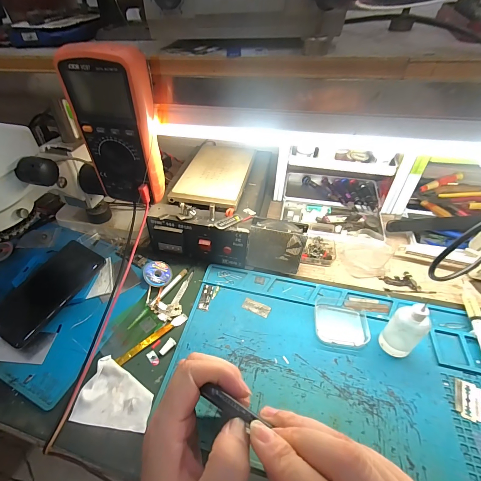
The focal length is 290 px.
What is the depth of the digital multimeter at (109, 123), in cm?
33.6
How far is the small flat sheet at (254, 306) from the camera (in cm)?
41.6
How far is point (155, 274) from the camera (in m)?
0.46
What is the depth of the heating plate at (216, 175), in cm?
50.8
